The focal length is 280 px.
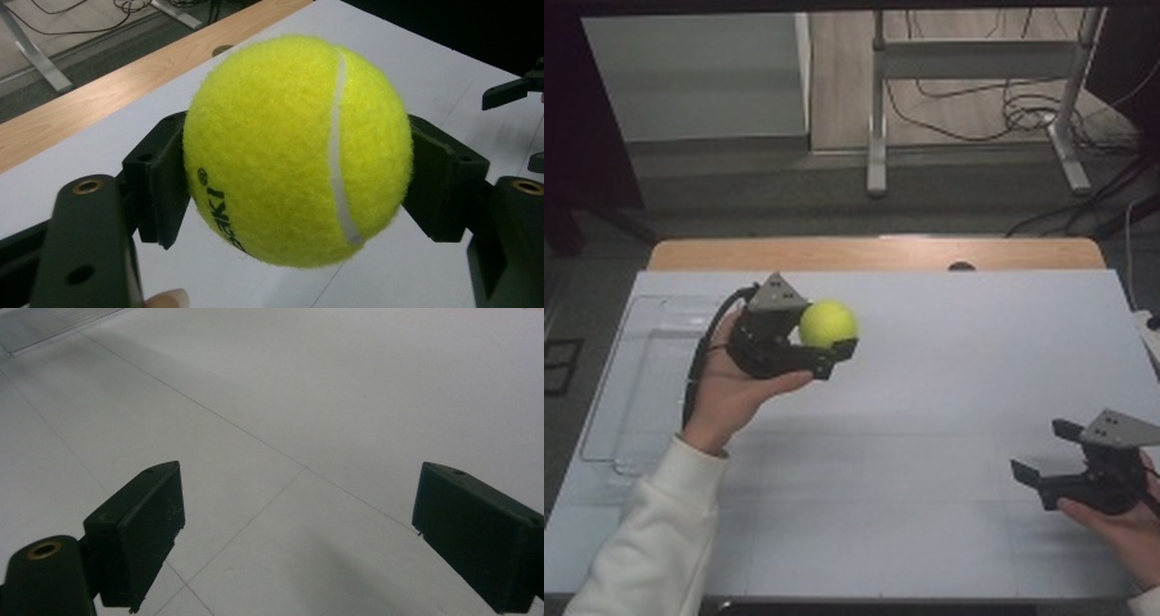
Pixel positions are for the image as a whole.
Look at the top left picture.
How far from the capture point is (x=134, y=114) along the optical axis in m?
0.33

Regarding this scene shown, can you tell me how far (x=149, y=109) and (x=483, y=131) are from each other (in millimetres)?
418

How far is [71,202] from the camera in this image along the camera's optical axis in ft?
0.22

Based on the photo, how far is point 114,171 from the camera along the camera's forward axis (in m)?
0.28

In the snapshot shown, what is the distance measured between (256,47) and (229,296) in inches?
8.27

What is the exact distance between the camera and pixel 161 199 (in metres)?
0.07

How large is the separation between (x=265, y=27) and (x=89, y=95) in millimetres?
312

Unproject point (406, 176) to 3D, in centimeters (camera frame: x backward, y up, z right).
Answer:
(-6.5, -0.5, 3.1)

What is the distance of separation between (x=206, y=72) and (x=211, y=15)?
5.617 ft

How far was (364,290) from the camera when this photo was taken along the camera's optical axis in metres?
0.23

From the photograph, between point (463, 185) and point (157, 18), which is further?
point (157, 18)

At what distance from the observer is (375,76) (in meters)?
0.06

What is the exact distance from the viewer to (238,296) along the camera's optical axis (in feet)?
0.72

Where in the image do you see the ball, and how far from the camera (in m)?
(289, 148), 0.050 m

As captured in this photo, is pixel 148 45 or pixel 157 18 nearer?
pixel 148 45

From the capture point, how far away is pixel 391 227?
0.26 m

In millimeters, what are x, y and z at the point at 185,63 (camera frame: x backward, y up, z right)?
(-435, 142, -136)
